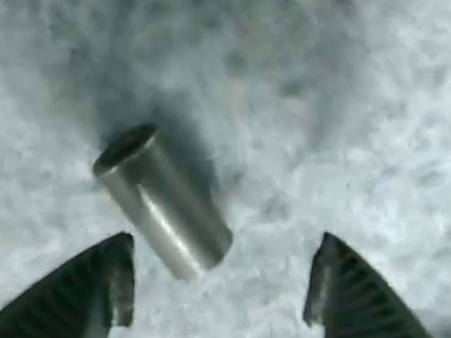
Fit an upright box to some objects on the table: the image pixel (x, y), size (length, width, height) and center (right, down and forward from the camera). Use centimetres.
metal cylinder: [181, 222]; [3.5, 1.6, 2.5]; [-1.3, 0.7, 13.0] cm

